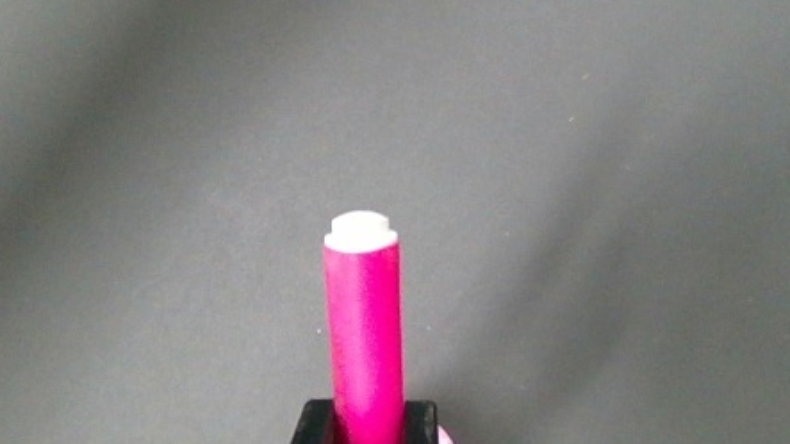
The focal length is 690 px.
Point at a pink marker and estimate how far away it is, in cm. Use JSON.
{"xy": [361, 246], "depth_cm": 13.7}
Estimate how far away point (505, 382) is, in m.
0.411
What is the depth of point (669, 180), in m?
0.412
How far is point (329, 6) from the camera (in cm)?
42.6
